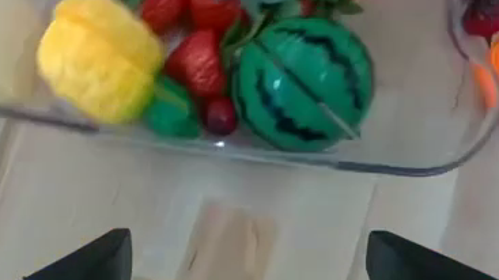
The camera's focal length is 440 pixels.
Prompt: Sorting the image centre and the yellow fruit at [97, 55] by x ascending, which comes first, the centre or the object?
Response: The object

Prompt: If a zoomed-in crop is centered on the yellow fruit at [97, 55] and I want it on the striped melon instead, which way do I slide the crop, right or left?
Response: Right

